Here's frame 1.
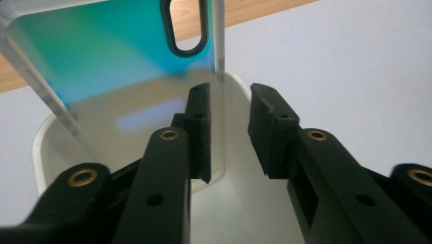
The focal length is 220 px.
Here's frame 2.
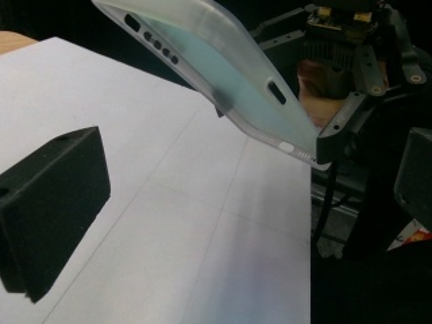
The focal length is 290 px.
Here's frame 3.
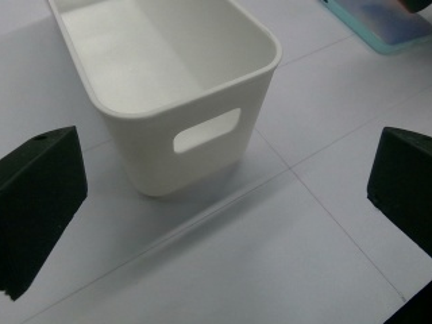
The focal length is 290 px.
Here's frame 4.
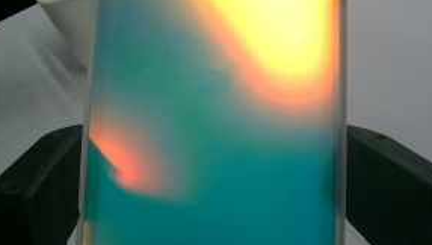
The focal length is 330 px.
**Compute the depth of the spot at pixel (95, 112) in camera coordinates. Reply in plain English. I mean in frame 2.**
16.2 inches from the camera.

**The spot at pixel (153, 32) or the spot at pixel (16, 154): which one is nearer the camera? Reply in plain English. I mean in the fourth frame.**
The spot at pixel (153, 32), I think.

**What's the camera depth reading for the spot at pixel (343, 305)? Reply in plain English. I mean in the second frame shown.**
Roughly 11.3 inches.

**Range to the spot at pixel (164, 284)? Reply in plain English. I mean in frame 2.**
It's roughly 10.0 inches from the lens.

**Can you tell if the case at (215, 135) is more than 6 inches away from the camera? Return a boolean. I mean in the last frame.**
false

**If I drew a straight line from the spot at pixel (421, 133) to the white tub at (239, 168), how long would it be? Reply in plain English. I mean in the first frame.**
I'd say 7.9 inches.

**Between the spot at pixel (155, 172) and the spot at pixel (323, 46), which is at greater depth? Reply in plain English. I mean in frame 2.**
The spot at pixel (155, 172) is further away.

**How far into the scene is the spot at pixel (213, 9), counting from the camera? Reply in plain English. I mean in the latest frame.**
About 3.3 inches.

